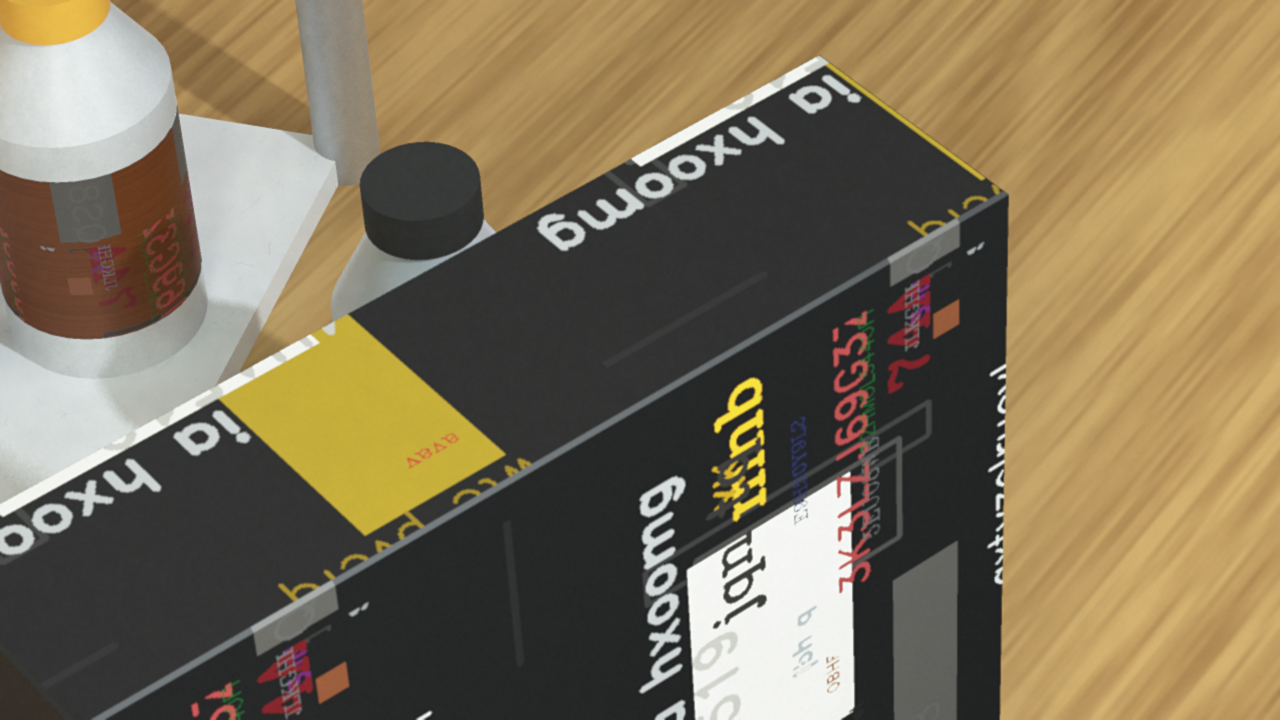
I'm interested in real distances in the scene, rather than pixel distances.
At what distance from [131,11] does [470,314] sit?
550 millimetres

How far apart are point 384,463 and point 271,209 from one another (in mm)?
476

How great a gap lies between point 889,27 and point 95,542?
1.913ft

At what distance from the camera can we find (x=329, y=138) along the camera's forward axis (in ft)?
4.038

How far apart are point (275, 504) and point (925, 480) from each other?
5.87 inches

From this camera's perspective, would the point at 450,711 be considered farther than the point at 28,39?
No

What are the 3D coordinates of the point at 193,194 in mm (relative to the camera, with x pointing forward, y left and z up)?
(1229, 130, 48)

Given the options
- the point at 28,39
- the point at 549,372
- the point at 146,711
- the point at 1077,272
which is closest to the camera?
the point at 146,711

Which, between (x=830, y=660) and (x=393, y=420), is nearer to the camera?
(x=393, y=420)

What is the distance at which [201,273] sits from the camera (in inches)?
46.56

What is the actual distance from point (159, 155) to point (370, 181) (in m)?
0.111

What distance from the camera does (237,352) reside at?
3.878 feet

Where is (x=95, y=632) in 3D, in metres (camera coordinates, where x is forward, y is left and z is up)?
(0.727, 0.094, -0.047)

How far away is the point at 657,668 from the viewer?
81.0cm

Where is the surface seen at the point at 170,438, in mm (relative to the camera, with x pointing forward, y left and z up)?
(762, 85, -14)

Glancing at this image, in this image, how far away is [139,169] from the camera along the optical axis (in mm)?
1131

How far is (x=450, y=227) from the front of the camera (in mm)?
1038

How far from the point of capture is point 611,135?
4.112 feet

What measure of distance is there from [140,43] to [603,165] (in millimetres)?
171

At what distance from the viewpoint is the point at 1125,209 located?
1.218 metres

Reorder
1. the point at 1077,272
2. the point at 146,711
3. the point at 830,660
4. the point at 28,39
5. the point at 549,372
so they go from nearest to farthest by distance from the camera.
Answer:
the point at 146,711 → the point at 549,372 → the point at 830,660 → the point at 28,39 → the point at 1077,272

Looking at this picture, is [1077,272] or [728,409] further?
[1077,272]

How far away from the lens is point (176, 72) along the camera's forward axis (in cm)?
128.5
